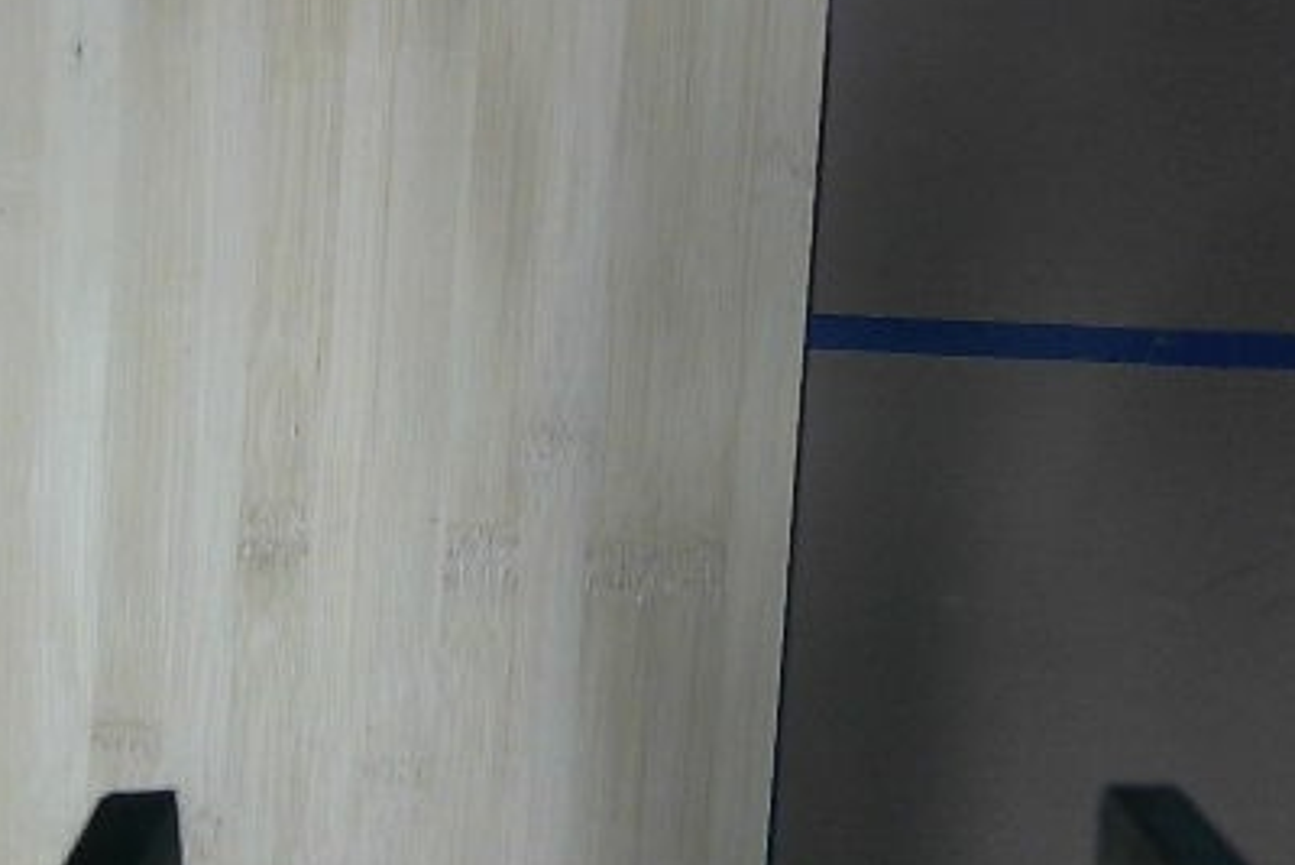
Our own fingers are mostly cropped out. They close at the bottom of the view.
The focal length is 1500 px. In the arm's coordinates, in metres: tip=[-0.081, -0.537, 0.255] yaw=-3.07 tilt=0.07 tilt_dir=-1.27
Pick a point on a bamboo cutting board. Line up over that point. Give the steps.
Bamboo cutting board: at (360, 309)
Where the gripper would land: (578, 460)
Gap right in the image ≈ -0.058 m
Gap up in the image ≈ 0.042 m
Image right, in the arm's axes = (cos(yaw), sin(yaw)) = (cos(-3.07), sin(-3.07)) = (-0.997, -0.072)
Image up, in the arm's axes = (-sin(yaw), cos(yaw)) = (0.072, -0.997)
Move = gap right × image right + gap up × image up = -0.058 × (-0.997, -0.072) + 0.042 × (0.072, -0.997) = (0.061, -0.038) m
Goal = tip + move = (-0.081, -0.537) + (0.061, -0.038) = (-0.020, -0.575) m
Distance to move = √(0.061² + (-0.038)²) = 0.072 m
Lined up before the move (within 0.02 m)? 0.072 ≥ 0.02, so no
